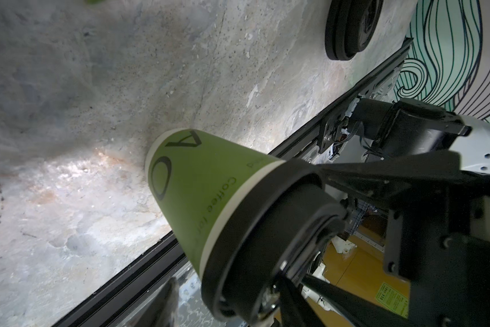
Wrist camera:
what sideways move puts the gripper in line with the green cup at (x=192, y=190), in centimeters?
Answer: 1.5 cm to the left
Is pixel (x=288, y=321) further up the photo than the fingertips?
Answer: no
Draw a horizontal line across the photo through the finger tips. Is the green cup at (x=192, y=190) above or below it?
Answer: above
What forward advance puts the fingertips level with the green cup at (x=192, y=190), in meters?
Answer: 0.021 m
